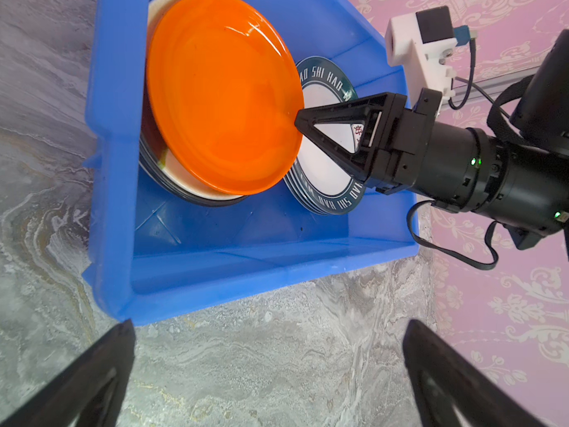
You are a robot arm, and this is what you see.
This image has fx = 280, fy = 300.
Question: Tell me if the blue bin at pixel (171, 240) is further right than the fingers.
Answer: no

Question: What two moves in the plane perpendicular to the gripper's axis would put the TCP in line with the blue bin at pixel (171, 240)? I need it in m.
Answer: left: 0.077 metres and down: 0.057 metres

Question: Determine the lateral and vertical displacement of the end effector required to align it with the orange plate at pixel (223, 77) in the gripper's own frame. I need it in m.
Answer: left: 0.034 metres and up: 0.054 metres

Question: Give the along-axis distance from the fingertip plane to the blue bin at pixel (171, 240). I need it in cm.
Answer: 12.1 centimetres

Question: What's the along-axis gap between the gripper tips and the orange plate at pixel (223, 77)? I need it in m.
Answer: 0.177 metres

